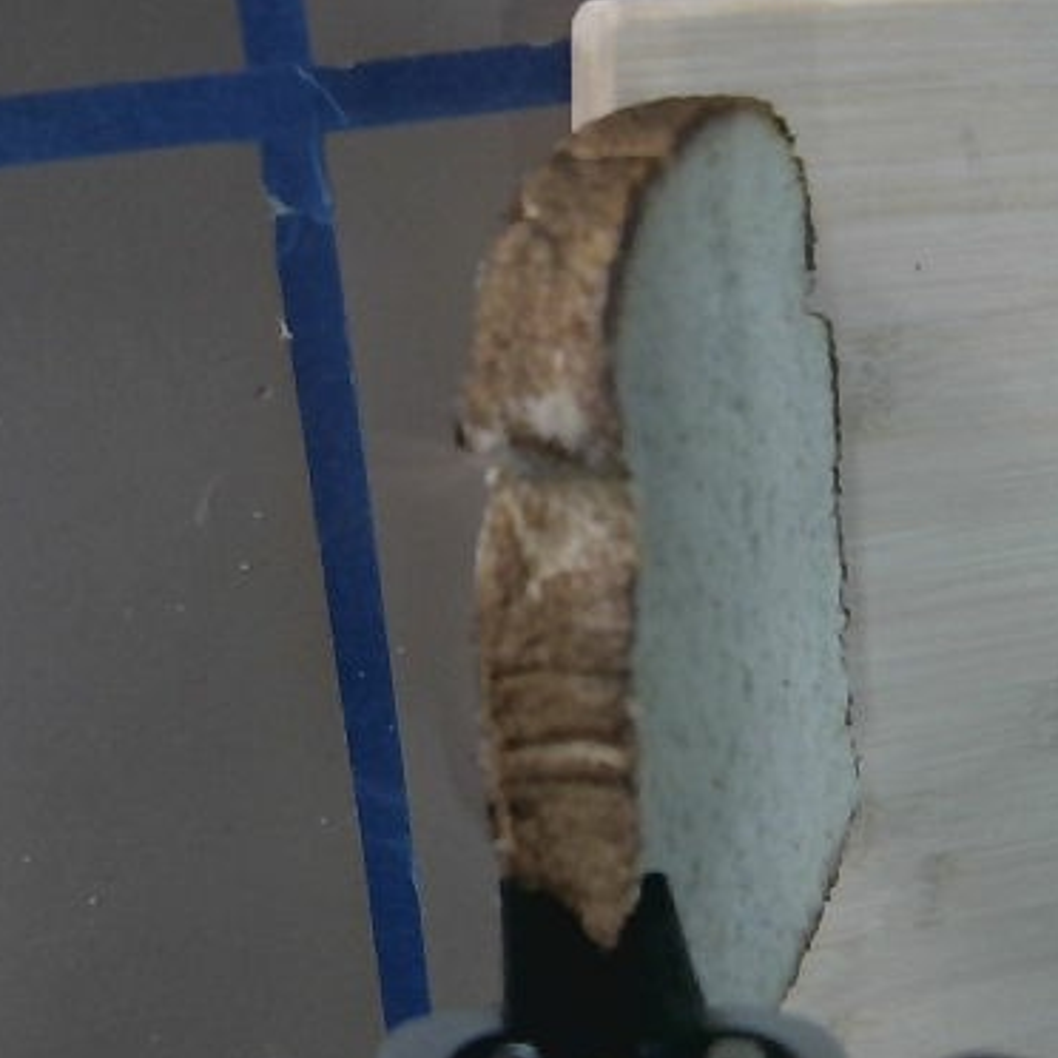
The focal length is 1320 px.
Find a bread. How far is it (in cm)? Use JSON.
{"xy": [647, 405], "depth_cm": 13.7}
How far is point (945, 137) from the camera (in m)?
0.21
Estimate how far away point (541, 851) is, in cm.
14.0
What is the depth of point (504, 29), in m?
0.21
